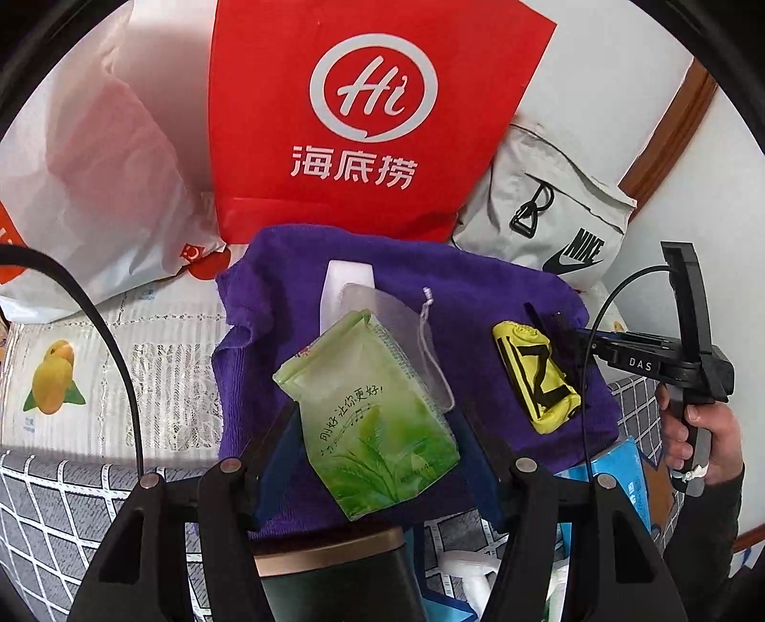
the green packet at (378, 439) span across: 52 mm
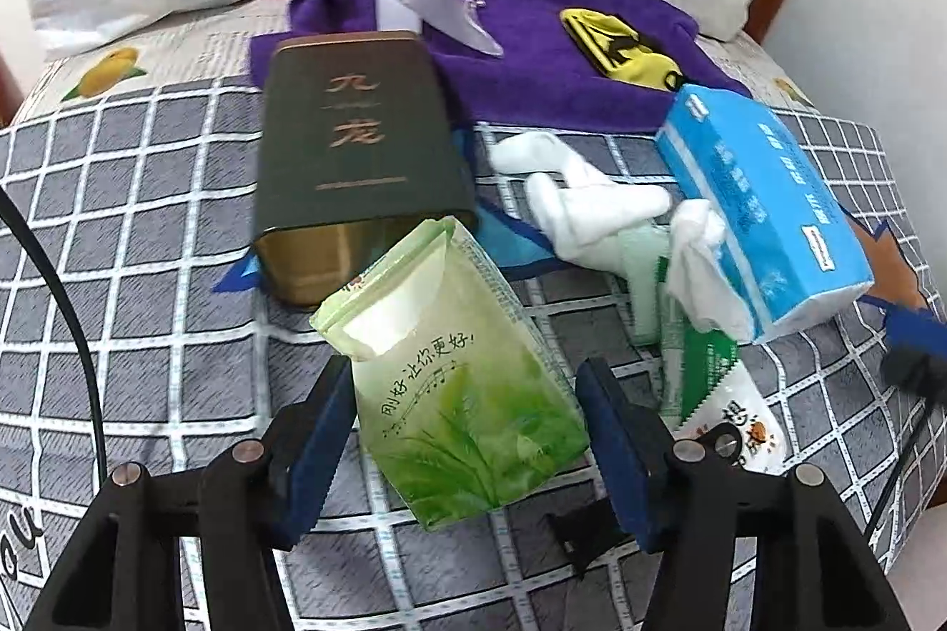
the green-and-white tissue pack at (468, 409) span across: 53 mm
